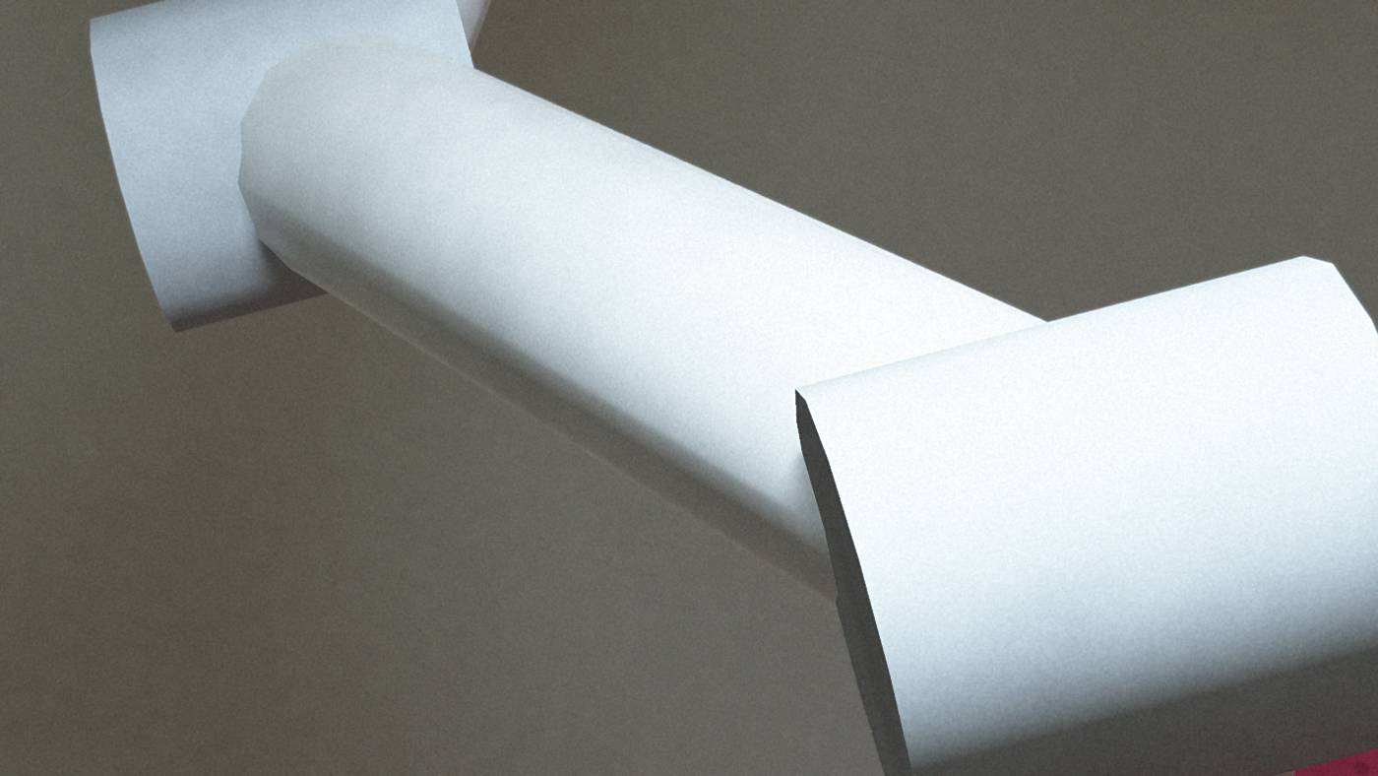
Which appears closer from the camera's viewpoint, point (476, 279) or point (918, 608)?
point (918, 608)

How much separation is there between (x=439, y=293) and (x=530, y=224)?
36mm

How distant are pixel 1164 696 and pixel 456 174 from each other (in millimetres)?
247

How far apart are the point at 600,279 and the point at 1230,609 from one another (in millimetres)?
178

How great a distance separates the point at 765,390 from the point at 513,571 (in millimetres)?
1224

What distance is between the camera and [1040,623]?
50.8 centimetres

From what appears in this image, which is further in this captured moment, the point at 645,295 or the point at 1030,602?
the point at 645,295

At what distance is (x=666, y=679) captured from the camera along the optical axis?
5.767 ft

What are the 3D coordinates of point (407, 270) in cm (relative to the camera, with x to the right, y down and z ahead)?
(-6.2, -2.6, 71.1)

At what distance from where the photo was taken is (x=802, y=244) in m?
0.619

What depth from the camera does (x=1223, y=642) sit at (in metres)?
0.512

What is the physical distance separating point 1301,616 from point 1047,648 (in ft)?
0.135

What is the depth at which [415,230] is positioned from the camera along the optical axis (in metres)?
0.707

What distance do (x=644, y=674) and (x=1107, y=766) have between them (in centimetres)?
124.7

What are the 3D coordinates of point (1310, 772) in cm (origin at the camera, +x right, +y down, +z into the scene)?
(18.7, 11.6, 97.0)

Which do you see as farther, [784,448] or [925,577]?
[784,448]

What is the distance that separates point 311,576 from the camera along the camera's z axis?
181.5 cm

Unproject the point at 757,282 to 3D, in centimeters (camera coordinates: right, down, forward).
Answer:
(1.3, -2.0, 61.0)

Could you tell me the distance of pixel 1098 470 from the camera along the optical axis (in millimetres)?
512

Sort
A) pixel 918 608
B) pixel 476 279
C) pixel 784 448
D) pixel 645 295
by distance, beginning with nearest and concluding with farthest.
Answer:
pixel 918 608
pixel 784 448
pixel 645 295
pixel 476 279

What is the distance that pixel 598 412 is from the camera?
2.107 feet

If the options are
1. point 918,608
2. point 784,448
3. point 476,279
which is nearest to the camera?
point 918,608

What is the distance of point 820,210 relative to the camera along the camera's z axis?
1.910 meters
